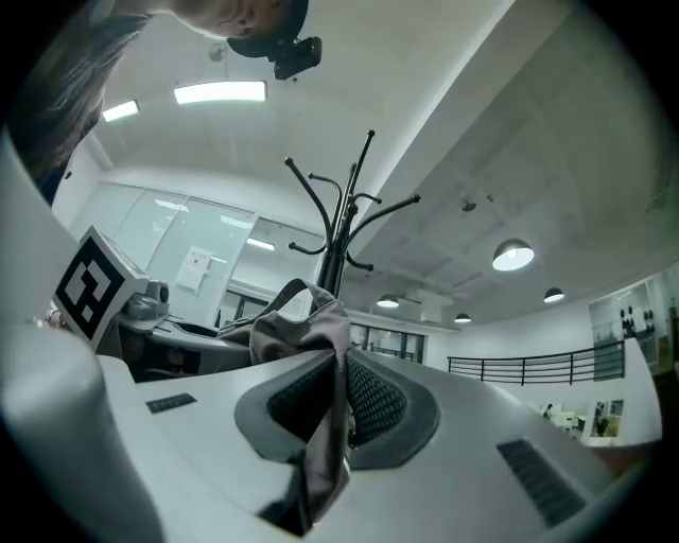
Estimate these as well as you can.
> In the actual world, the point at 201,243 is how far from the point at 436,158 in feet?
7.7
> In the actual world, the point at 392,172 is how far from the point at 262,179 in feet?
6.4
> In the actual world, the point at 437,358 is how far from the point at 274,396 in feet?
21.8
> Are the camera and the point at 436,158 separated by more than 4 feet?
no
